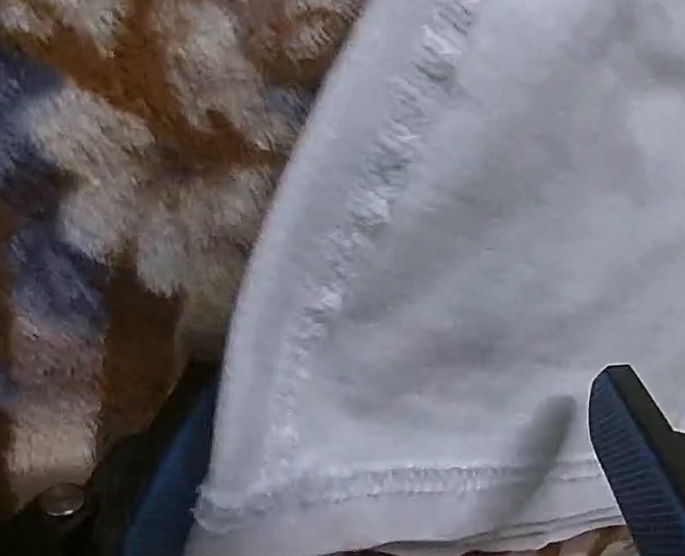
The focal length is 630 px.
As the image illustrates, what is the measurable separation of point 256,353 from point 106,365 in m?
0.025

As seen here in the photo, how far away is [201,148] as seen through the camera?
0.087m

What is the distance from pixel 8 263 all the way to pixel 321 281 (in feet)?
0.154

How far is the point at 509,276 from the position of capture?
0.377ft

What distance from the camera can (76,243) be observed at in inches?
3.32

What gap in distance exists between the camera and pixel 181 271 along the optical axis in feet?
0.305

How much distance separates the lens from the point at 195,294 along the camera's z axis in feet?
0.313

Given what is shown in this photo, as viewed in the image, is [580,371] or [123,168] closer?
[123,168]

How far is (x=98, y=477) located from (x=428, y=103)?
0.243 ft

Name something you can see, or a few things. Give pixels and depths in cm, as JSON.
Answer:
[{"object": "white shirt", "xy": [587, 85], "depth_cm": 10.4}]

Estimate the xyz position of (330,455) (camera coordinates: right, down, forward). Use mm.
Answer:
(-2, 32, 108)

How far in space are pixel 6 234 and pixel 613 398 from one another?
0.107 meters

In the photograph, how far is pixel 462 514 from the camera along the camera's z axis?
123 mm

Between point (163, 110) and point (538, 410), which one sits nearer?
point (163, 110)

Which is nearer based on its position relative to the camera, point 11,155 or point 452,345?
point 11,155

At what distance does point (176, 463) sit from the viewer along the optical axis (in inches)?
3.46

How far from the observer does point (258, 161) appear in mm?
91

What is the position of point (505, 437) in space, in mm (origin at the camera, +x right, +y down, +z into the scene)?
(34, 35, 129)
